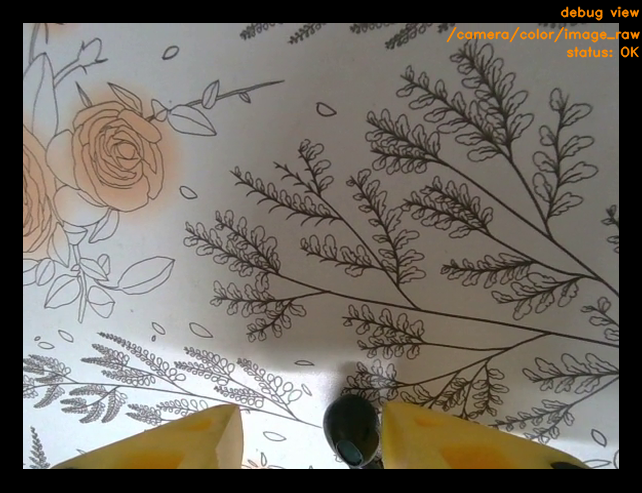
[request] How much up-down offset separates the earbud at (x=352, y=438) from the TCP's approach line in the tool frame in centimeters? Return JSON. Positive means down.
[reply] {"down_cm": 0.5}
